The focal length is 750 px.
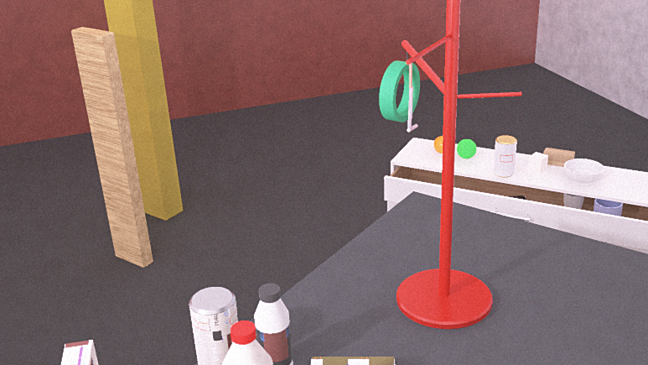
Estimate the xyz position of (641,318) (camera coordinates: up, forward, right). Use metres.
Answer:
(-0.214, 1.183, 0.500)

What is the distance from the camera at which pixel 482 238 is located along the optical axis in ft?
4.655

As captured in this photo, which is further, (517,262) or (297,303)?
(517,262)

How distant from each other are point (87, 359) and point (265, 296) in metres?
0.255

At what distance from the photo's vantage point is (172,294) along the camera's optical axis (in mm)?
2815

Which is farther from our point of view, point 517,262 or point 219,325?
point 517,262

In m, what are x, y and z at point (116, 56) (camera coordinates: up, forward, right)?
(0.441, 2.637, -0.730)

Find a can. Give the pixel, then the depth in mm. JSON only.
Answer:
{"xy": [213, 327], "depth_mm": 1055}

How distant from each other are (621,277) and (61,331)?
6.580 feet

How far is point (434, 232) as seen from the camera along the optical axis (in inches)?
57.03

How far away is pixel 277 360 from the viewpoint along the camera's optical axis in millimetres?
1076

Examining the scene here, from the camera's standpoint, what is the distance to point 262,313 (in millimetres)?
1050

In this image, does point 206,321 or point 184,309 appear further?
point 184,309

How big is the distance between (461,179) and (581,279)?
133.9 centimetres

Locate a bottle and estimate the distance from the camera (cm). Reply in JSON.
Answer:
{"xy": [247, 363], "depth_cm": 90.1}

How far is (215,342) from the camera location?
106.6cm

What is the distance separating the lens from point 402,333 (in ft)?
3.857

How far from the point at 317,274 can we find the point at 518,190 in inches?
54.18

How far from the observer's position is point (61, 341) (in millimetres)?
2591
